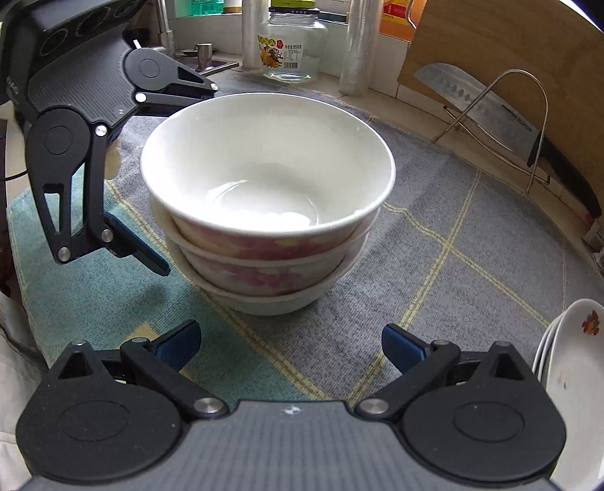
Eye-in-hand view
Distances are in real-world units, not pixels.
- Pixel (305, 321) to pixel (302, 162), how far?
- around 3.7 in
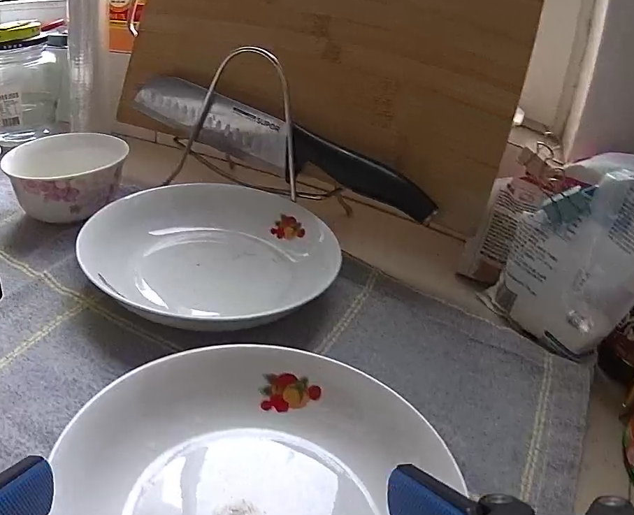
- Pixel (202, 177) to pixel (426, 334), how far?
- around 11.3 in
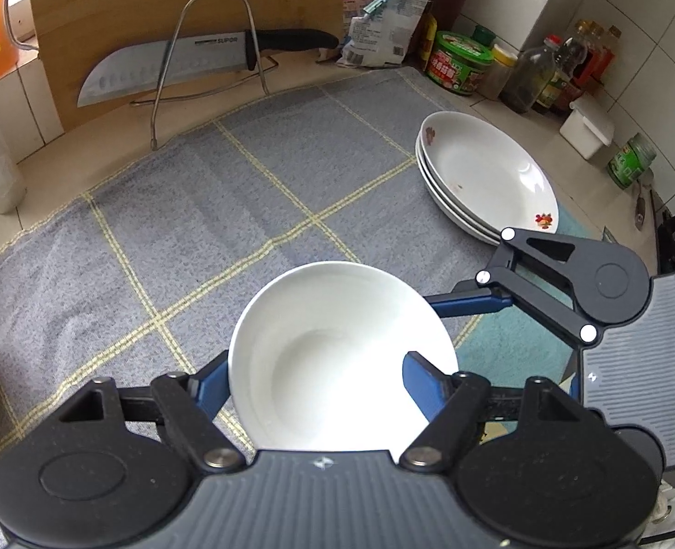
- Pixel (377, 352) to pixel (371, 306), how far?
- around 0.9 in
